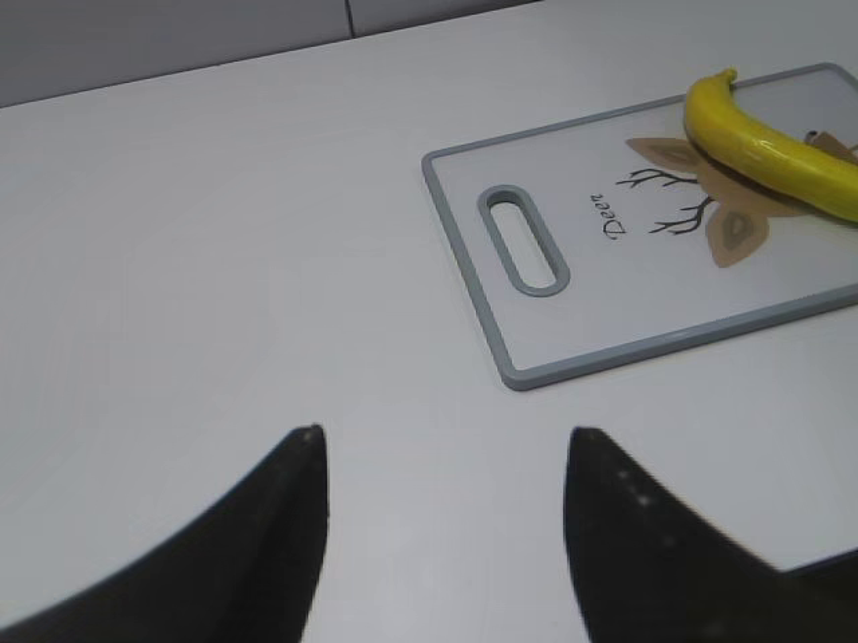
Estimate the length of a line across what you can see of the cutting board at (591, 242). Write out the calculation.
True size ≈ 22.9 cm
Edge pixels: (463, 275), (778, 196)
Size in the image = √((778 - 463)² + (275 - 196)²) = 325 px
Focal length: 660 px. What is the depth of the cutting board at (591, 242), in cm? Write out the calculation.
Depth = focal length · true size / size in the image = 660 · 22.9 / 325 = 46.5 cm
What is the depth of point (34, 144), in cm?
58.2
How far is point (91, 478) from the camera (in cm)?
37.4
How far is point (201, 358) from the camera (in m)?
0.421
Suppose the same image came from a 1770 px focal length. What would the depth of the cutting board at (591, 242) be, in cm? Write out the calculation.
Depth = focal length · true size / size in the image = 1770 · 22.9 / 325 = 124.7 cm
